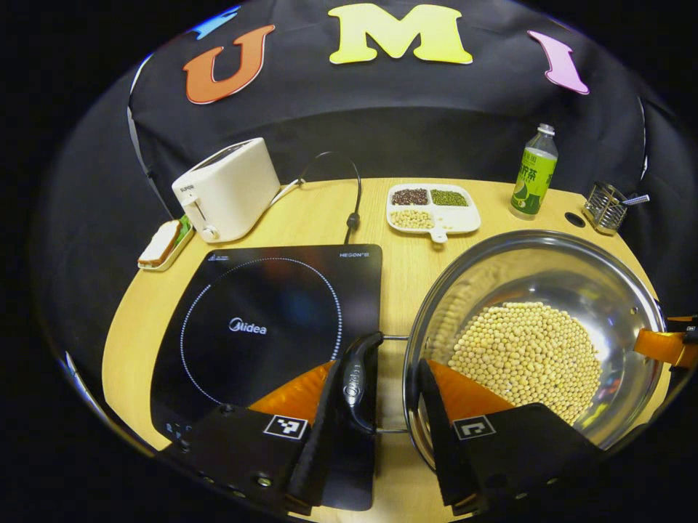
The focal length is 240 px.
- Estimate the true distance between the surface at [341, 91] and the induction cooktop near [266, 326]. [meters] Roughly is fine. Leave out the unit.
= 0.56
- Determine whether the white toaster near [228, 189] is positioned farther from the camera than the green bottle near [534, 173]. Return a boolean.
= True
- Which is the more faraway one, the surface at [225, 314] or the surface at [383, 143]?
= surface at [383, 143]
